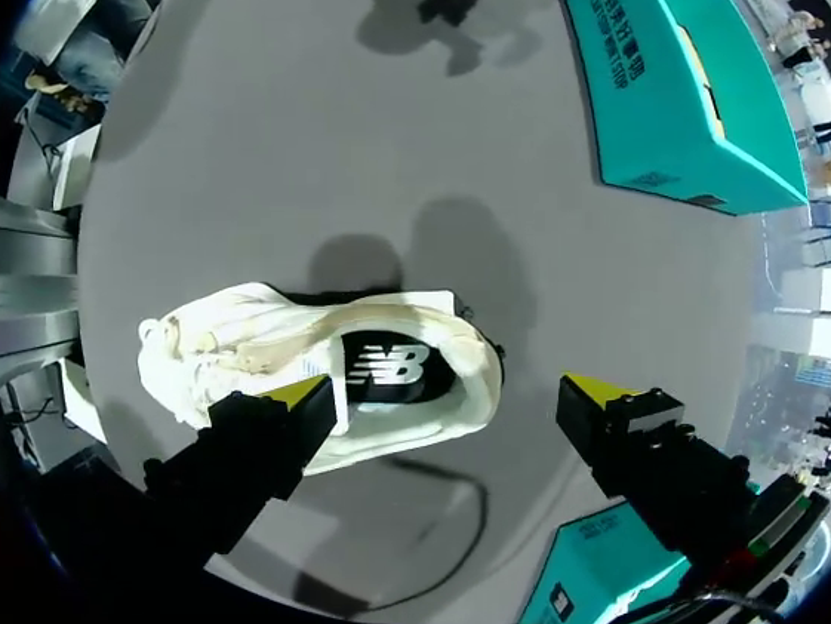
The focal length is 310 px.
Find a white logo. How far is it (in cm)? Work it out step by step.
Location: (399, 366)
Opposite edges: (354, 365), (421, 365)
Size in pixels = 421 - 354 = 67 px
Actual size ≈ 4.5 cm
Distance from the camera = focal length × actual size / size in pixels = 310 × 4.5 / 67 = 20.8 cm
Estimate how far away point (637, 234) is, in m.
0.28
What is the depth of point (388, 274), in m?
0.24
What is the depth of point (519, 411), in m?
0.26
